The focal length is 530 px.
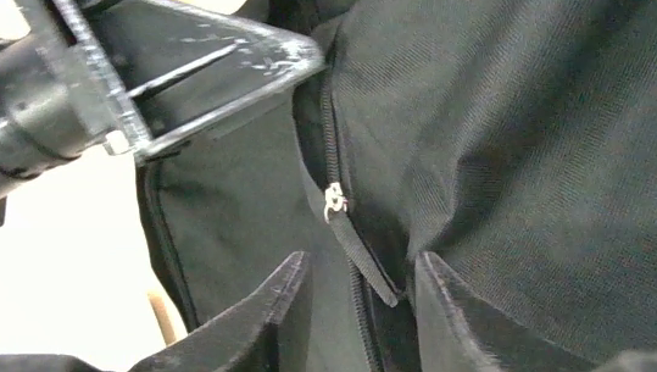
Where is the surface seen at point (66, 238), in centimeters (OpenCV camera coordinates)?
(-31.5, 6.4, 66.1)

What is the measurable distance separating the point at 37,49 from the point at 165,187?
0.511ft

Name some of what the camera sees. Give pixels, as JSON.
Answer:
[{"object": "zipper", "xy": [335, 199]}]

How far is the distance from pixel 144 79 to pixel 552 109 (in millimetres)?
160

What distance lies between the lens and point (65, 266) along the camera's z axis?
67.0 centimetres

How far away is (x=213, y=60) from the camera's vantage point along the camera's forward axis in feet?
0.737

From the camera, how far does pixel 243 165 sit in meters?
0.335

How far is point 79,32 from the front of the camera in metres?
0.215

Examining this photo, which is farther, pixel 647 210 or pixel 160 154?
pixel 160 154

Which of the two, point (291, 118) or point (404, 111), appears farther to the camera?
point (291, 118)

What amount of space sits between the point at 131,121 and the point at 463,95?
13.0 centimetres

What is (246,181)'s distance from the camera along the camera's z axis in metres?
0.335

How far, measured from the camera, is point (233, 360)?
0.074 metres

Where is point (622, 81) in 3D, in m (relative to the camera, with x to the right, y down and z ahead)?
(0.092, -0.033, 0.159)

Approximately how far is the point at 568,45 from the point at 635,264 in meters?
0.070

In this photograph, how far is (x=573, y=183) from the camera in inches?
6.67

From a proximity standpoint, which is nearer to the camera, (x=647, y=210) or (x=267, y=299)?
(x=267, y=299)

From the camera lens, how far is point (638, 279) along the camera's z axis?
152 mm
